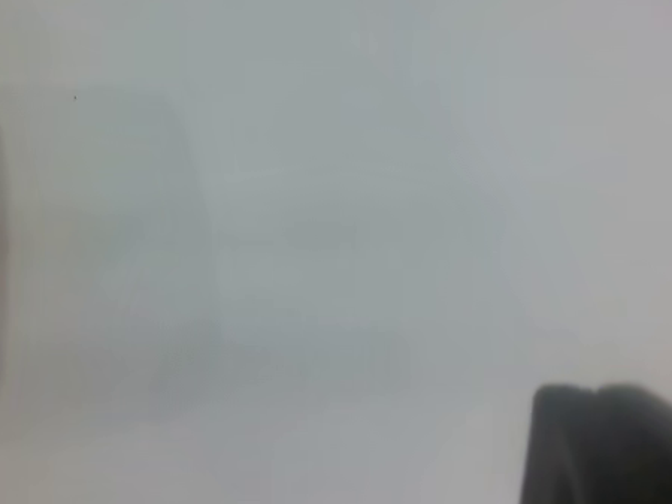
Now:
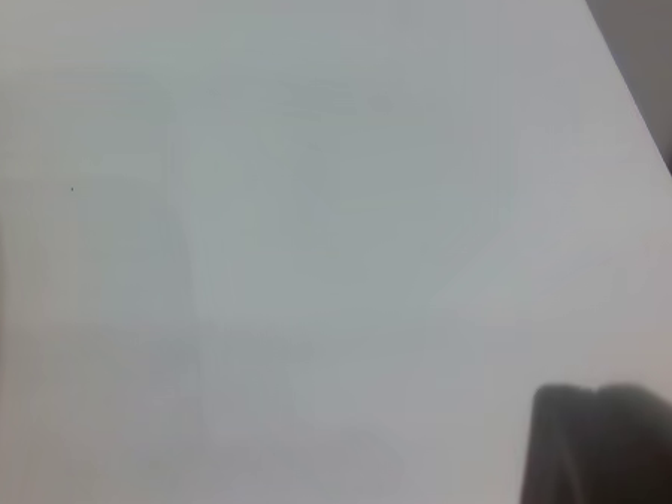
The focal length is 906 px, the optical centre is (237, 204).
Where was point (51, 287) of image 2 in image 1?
[55, 201]
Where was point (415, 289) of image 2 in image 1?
[432, 197]
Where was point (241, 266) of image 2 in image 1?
[250, 176]
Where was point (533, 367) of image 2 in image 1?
[553, 276]
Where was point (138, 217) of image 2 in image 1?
[142, 126]
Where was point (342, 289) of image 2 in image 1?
[356, 198]
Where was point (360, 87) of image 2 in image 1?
out of view
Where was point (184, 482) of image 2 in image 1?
[195, 398]
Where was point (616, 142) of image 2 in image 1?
[647, 34]
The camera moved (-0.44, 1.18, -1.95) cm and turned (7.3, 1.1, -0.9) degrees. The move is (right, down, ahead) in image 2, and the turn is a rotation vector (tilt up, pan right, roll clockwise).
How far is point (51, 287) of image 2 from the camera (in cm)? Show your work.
Match in image 1: (55, 201)
Lens distortion: small
Corrected for the turn = (55, 201) rotated by (-7.3, -1.1, 0.9) degrees = (35, 314)
Parallax in y = 314 - 287 = 27 px
Pixels from centre = 314 - 204 = 110 px
Depth = (focal length · move down - pixels from centre · move ahead) / parallax = (906 · 1.18 - 110 · (-1.95)) / 27 = (1069.08 - (-214.5)) / 27 = 1283.58 / 27 = 47.5 cm
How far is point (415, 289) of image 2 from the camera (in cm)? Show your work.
Match in image 1: (432, 197)
Lens distortion: small
Corrected for the turn = (432, 197) rotated by (-7.3, -1.1, 0.9) degrees = (414, 316)
Parallax in y = 316 - 289 = 27 px
Pixels from centre = 316 - 204 = 112 px
Depth = (focal length · move down - pixels from centre · move ahead) / parallax = (906 · 1.18 - 112 · (-1.95)) / 27 = (1069.08 - (-218.4)) / 27 = 1287.48 / 27 = 47.7 cm
